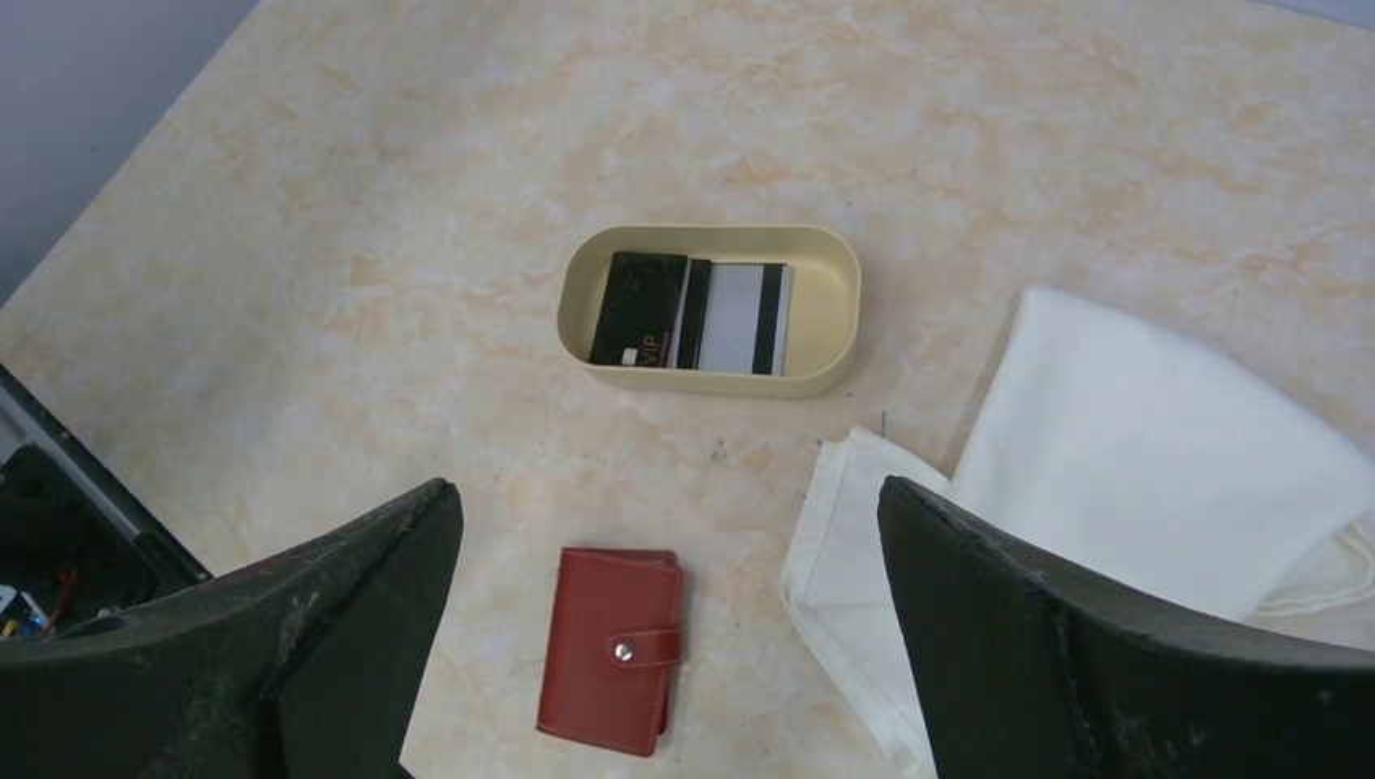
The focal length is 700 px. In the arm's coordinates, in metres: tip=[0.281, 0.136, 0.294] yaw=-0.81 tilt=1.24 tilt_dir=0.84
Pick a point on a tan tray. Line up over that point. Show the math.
Tan tray: pixel (809, 247)
Where the gripper would land: (778, 596)
Error right in the image ≈ 0.032 m
Error up in the image ≈ 0.214 m
Image right, in the arm's axes = (cos(yaw), sin(yaw)) = (cos(-0.81), sin(-0.81)) = (0.689, -0.724)
Image up, in the arm's axes = (-sin(yaw), cos(yaw)) = (0.724, 0.689)
Move = error right × image right + error up × image up = 0.032 × (0.689, -0.724) + 0.214 × (0.724, 0.689) = (0.177, 0.124) m
New position = tip + move = (0.281, 0.136) + (0.177, 0.124) = (0.458, 0.260) m
Distance to move = √(0.177² + 0.124²) = 0.216 m
Lined up before the move (within 0.02 m)? 0.216 ≥ 0.02, so no
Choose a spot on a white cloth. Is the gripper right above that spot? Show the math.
White cloth: pixel (1143, 461)
Where the gripper would land: (778, 596)
Error right in the image ≈ 0.197 m
Error up in the image ≈ 0.063 m
Image right, in the arm's axes = (cos(yaw), sin(yaw)) = (cos(-0.81), sin(-0.81)) = (0.689, -0.724)
Image up, in the arm's axes = (-sin(yaw), cos(yaw)) = (0.724, 0.689)
Move = error right × image right + error up × image up = 0.197 × (0.689, -0.724) + 0.063 × (0.724, 0.689) = (0.181, -0.099) m
New position = tip + move = (0.281, 0.136) + (0.181, -0.099) = (0.462, 0.037) m
Distance to move = √(0.181² + (-0.099)²) = 0.206 m
Lined up (within 0.02 m)? 0.206 ≥ 0.02, so no
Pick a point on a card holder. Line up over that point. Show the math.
Card holder: pixel (613, 656)
Where the gripper would land: (778, 596)
Error right in the image ≈ -0.093 m
Error up in the image ≈ -0.033 m
Image right, in the arm's axes = (cos(yaw), sin(yaw)) = (cos(-0.81), sin(-0.81)) = (0.689, -0.724)
Image up, in the arm's axes = (-sin(yaw), cos(yaw)) = (0.724, 0.689)
Move = error right × image right + error up × image up = -0.093 × (0.689, -0.724) + (-0.033) × (0.724, 0.689) = (-0.088, 0.045) m
New position = tip + move = (0.281, 0.136) + (-0.088, 0.045) = (0.193, 0.181) m
Distance to move = √((-0.088)² + 0.045²) = 0.099 m
Lined up before the move (within 0.02 m)? 0.099 ≥ 0.02, so no
